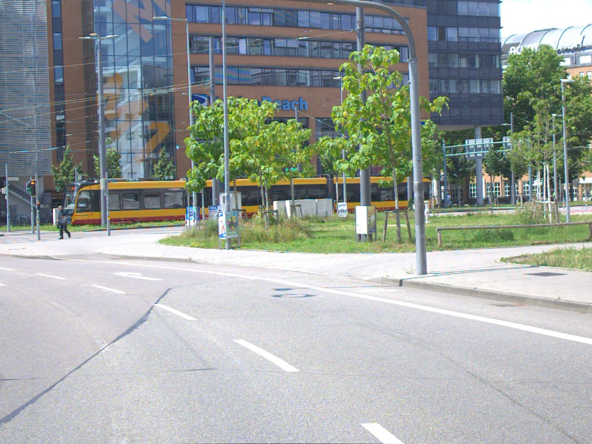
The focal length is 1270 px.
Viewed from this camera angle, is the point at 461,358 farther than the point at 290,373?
Yes

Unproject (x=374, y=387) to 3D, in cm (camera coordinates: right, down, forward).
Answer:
(69, 144, 1105)

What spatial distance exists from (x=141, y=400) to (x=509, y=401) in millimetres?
2959

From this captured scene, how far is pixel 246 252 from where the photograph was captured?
41.2 m

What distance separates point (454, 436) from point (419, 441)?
29 cm

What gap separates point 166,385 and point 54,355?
8.81 ft

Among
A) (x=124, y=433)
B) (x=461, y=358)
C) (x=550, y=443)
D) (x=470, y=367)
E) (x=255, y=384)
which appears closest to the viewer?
(x=550, y=443)

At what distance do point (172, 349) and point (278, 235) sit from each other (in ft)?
98.9

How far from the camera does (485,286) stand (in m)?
22.4

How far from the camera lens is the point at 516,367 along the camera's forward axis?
12.2 m

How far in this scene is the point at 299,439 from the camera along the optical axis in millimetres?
8450

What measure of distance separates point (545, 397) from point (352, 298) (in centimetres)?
1167

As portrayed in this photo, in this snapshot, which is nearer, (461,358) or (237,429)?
(237,429)

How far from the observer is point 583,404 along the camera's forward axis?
386 inches

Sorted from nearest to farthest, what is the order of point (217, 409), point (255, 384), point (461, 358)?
point (217, 409)
point (255, 384)
point (461, 358)

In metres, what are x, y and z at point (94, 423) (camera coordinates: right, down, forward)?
(-1.48, 1.47, 9.29)

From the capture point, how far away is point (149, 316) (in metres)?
18.7

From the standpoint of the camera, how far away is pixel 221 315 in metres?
18.6

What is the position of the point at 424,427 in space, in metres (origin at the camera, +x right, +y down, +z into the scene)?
(0.90, 1.43, 8.89)

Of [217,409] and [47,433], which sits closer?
[47,433]

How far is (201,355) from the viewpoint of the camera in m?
13.5

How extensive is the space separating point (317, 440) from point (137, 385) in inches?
130

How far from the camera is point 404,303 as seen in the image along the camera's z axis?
2070 centimetres
